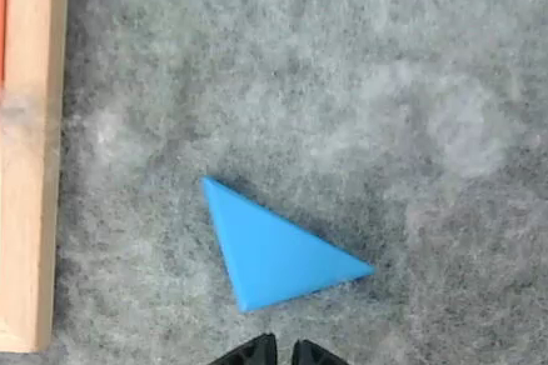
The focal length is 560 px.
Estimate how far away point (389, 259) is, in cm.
14.6
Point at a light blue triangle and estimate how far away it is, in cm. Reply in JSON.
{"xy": [274, 261], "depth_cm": 13.6}
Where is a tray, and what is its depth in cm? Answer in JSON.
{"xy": [35, 215], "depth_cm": 13.2}
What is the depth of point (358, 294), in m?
0.147
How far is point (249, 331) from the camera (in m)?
0.147
